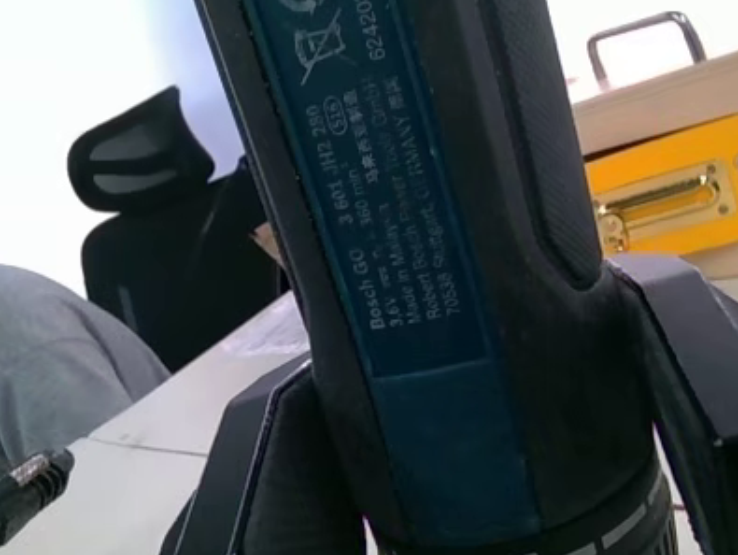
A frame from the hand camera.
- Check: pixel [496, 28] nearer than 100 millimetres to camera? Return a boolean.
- True
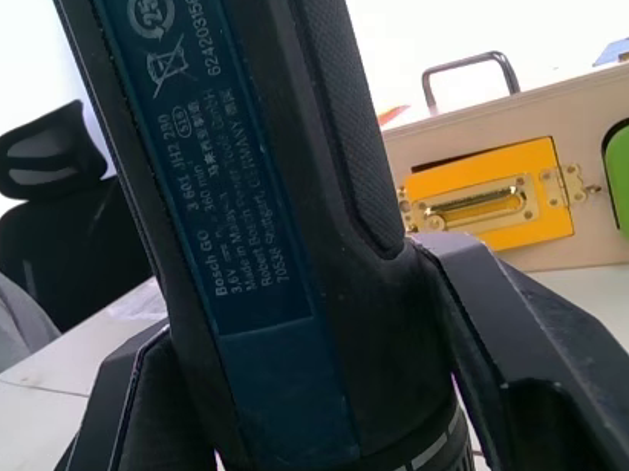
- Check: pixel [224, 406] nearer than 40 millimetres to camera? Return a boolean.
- False
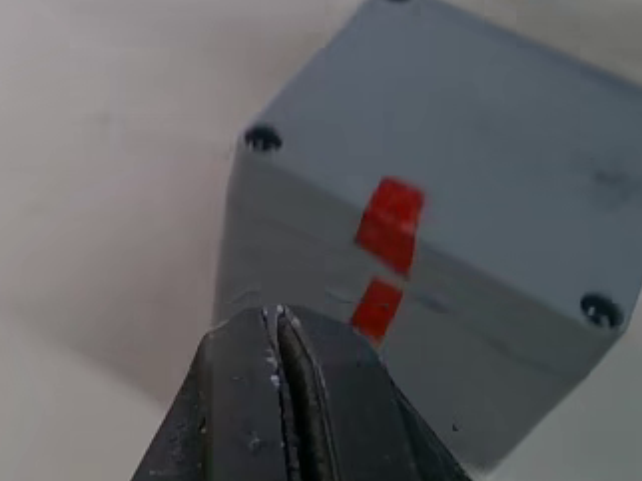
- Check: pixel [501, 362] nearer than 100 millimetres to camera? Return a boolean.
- False
